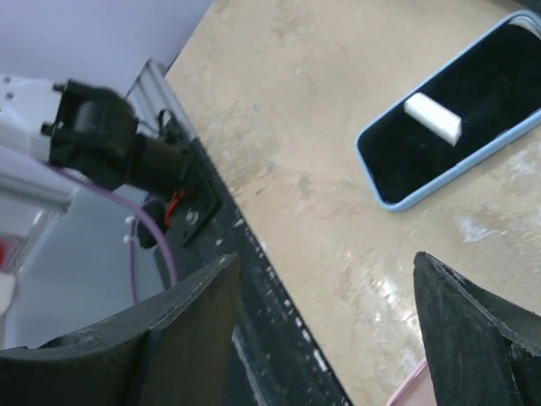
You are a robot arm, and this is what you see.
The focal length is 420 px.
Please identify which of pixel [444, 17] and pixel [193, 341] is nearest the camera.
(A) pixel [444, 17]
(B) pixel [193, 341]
B
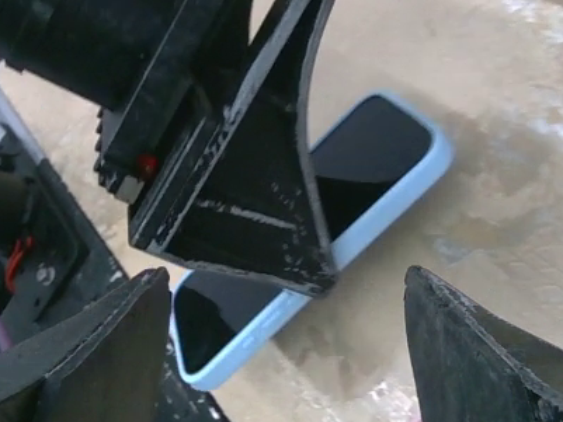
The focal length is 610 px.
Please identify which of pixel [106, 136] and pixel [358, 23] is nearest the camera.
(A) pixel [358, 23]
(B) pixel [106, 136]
B
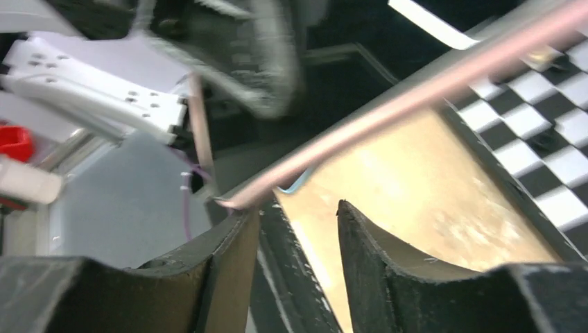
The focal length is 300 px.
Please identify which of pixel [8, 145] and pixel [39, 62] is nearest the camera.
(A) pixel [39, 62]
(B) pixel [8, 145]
A
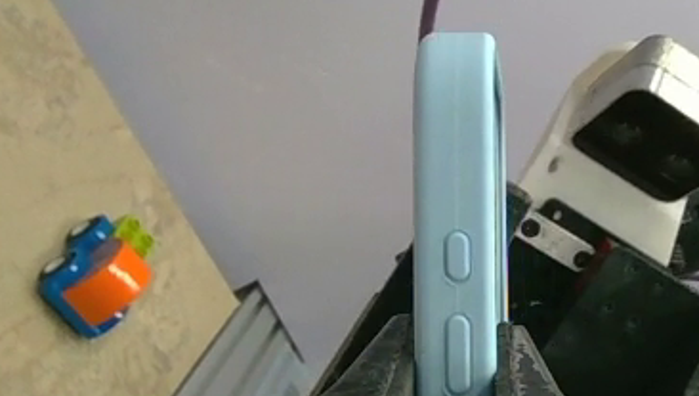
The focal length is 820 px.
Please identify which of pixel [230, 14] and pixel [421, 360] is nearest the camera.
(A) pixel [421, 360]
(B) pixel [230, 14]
A
